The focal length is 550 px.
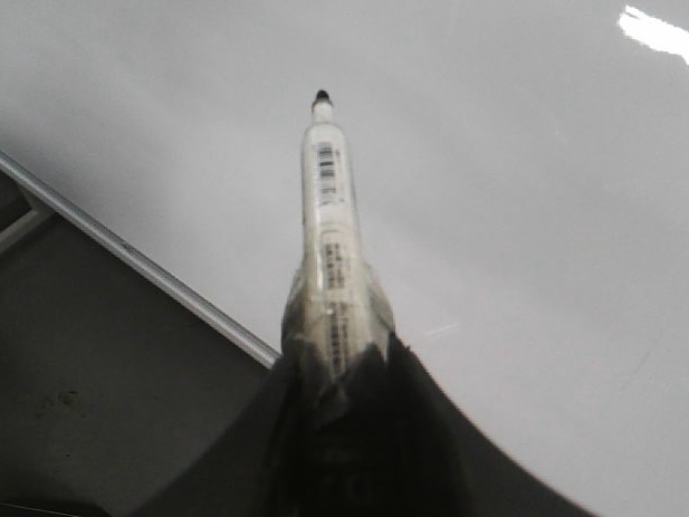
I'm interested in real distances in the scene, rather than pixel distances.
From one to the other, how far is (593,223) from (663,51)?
87 millimetres

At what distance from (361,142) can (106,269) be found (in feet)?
3.271

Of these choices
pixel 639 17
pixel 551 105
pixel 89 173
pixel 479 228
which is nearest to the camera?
pixel 639 17

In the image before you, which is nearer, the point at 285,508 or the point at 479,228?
the point at 285,508

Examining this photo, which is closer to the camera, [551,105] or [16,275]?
[551,105]

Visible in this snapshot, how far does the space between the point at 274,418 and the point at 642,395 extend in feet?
0.936

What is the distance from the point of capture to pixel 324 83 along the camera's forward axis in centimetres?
33.9

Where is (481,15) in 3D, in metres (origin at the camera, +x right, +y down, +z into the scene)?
(0.072, -0.127, 0.288)

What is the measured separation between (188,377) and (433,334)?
836mm

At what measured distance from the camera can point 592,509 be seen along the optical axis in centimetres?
34.2

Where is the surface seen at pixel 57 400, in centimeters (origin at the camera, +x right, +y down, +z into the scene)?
(-54.2, 26.8, 104.9)

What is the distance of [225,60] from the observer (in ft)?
1.202

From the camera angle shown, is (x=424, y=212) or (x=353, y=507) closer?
(x=353, y=507)

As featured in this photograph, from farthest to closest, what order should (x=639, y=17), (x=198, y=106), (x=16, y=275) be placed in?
(x=16, y=275) → (x=198, y=106) → (x=639, y=17)

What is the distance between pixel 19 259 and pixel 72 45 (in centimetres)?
91.4

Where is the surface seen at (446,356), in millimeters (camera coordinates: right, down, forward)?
(65, 63, 356)

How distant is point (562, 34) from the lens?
274mm

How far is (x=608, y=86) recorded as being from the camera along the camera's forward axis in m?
0.272

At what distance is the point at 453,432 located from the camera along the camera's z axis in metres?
0.081

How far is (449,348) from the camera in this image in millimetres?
354

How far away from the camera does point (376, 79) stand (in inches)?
12.72

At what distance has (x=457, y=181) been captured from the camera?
0.319 m

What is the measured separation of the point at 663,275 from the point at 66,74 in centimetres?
43.9
